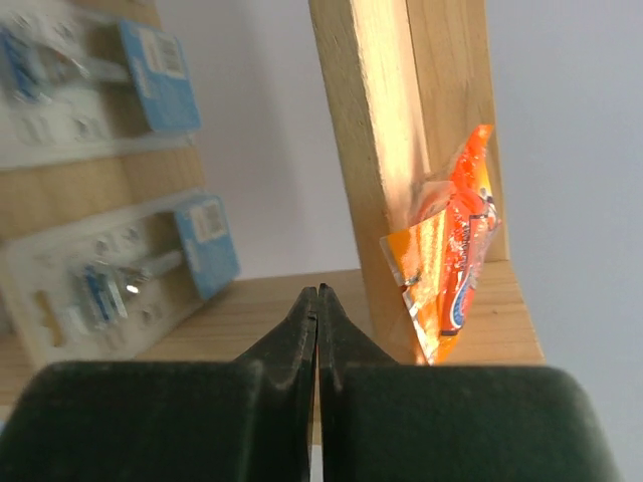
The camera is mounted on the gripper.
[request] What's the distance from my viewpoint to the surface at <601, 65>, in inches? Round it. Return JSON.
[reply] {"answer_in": 16}
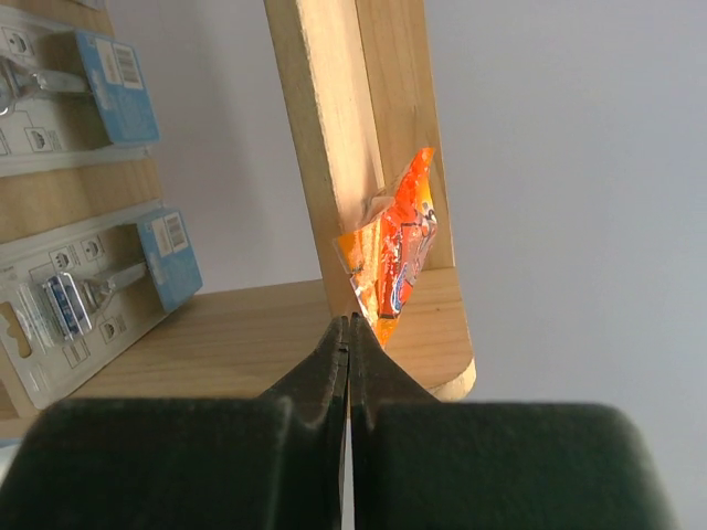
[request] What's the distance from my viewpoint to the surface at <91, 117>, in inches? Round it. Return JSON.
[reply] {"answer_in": 13}
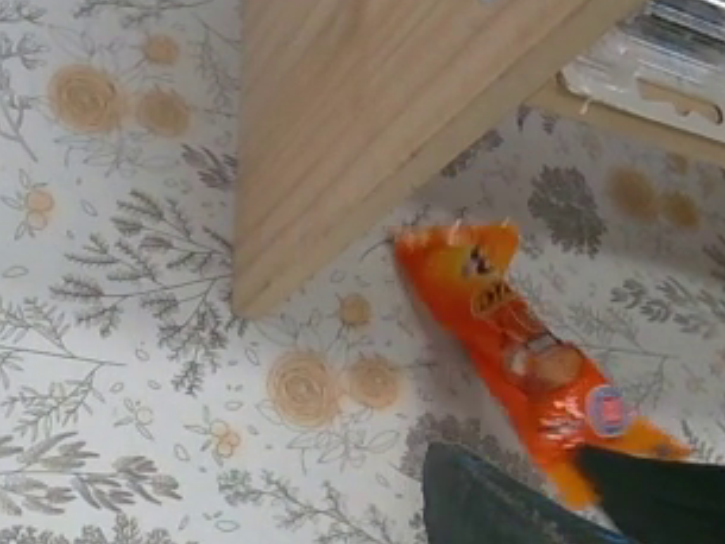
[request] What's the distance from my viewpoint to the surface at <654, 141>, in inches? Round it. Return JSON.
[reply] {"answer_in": 13}
